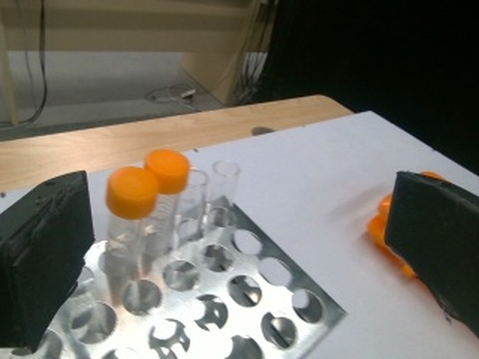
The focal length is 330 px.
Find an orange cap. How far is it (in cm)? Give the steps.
Position in the image: (133, 184)
Edges: (132, 166), (132, 219)
Apparent span = 219 - 166 = 53 px
True span ~ 2.2 cm
Distance = focal length * true span / apparent span = 330 * 2.2 / 53 = 13.7 cm
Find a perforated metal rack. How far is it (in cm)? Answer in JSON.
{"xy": [225, 302], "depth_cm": 15.9}
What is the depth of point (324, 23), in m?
1.309
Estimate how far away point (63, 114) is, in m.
1.590
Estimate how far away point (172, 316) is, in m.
0.148
